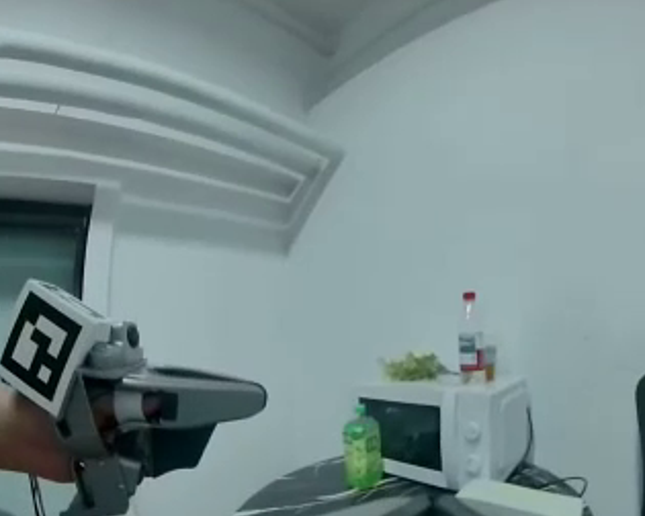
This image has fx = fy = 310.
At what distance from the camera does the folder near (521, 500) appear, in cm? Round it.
About 36 cm.
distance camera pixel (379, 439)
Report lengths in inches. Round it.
About 28 in from the camera.
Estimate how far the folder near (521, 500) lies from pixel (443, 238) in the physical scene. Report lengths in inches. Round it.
Somewhere around 35 in.
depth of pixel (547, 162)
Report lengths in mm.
About 819 mm.
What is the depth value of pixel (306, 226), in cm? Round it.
Roughly 183 cm.
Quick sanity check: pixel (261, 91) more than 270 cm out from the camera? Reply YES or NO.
NO
